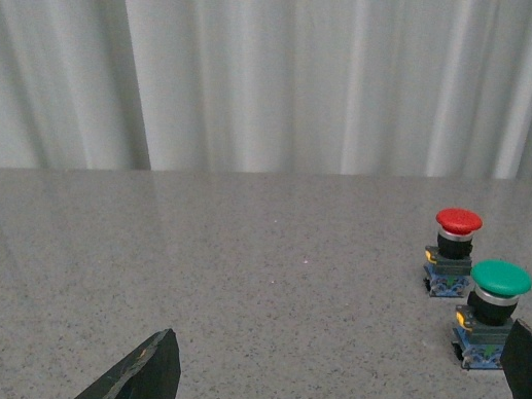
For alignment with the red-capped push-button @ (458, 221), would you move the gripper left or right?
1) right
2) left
1

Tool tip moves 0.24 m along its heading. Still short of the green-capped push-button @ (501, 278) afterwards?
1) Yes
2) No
2

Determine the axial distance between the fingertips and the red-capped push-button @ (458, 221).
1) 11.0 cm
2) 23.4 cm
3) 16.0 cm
2

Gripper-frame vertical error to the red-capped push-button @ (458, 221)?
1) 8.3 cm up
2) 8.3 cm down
2

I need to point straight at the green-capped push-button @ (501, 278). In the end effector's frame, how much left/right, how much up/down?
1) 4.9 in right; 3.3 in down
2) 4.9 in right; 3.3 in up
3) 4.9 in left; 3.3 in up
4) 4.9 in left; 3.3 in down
1

